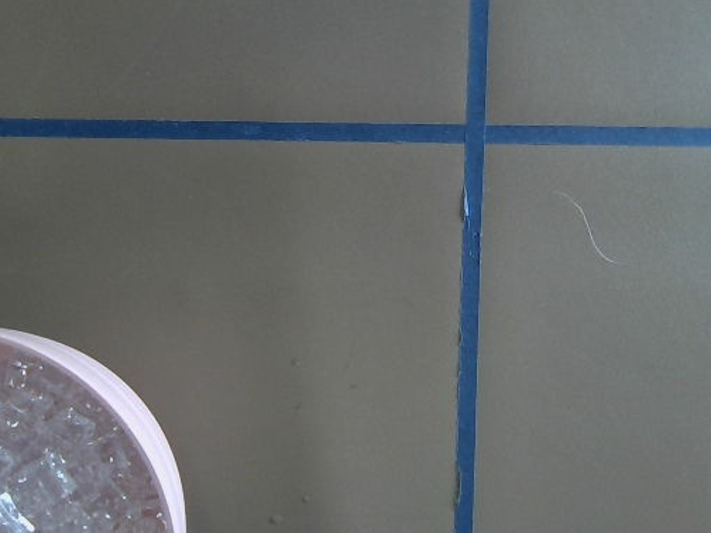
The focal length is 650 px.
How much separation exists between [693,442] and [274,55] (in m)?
0.313

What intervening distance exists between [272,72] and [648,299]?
0.784ft

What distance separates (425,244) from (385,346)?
2.37 inches

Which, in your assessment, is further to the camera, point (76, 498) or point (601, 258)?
point (601, 258)

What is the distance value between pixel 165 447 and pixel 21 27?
239mm

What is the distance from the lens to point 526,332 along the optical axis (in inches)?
14.18

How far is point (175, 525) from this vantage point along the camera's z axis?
0.270 m

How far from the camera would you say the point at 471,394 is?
1.190 ft

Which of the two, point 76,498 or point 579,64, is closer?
point 76,498

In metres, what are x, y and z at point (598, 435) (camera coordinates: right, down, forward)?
(0.134, 0.093, 0.364)

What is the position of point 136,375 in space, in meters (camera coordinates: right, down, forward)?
(-0.122, 0.061, 0.363)

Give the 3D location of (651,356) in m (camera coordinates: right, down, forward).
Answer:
(0.162, 0.049, 0.360)

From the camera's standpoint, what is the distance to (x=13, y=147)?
1.165 feet

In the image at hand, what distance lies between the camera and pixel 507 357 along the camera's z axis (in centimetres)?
36.1

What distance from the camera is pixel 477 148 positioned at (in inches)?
13.92

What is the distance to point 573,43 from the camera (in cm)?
34.9

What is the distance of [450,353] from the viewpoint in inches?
14.22

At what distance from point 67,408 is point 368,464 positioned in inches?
6.33

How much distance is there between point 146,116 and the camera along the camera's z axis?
0.354m

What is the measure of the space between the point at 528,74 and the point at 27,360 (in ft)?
0.972
